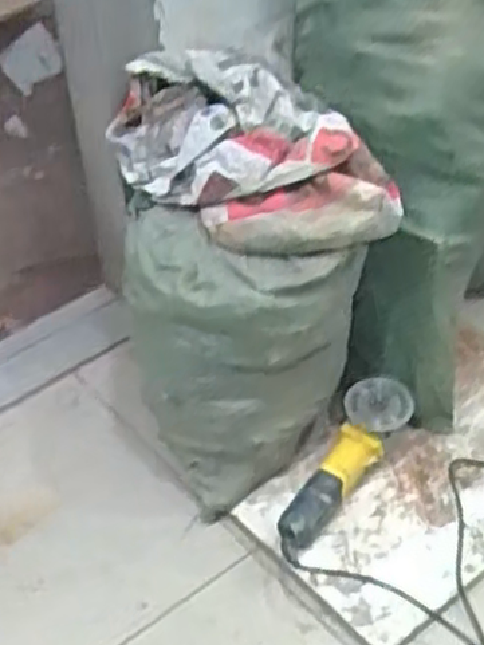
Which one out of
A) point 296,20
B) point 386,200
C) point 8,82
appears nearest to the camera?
point 386,200

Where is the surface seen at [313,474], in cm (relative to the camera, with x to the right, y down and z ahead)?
(10.6, 22.8, 148.7)

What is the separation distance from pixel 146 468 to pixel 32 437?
226 millimetres

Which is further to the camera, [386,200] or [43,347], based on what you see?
[43,347]

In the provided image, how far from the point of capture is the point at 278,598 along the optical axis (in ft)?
4.522

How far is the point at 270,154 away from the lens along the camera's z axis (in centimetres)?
129.8

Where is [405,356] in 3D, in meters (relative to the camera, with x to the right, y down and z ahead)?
(0.238, 0.050, 1.465)

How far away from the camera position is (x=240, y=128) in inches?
51.81

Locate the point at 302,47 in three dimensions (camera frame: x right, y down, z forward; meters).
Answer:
(0.084, -0.391, 1.437)

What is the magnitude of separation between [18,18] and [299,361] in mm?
699

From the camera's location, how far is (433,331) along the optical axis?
4.781 feet

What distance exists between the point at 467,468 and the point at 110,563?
0.550 meters

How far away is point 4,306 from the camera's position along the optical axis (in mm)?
1840

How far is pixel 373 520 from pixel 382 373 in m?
0.216

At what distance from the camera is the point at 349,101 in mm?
1433

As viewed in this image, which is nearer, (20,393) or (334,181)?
(334,181)

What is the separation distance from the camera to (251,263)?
4.371 feet

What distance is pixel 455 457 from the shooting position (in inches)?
58.87

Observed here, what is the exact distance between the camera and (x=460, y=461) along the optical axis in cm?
149.5

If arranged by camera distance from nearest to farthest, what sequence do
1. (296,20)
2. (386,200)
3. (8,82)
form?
1. (386,200)
2. (296,20)
3. (8,82)

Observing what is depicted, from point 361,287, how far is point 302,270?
0.431ft

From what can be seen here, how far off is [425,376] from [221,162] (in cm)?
44.7

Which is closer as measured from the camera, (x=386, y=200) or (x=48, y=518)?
(x=386, y=200)
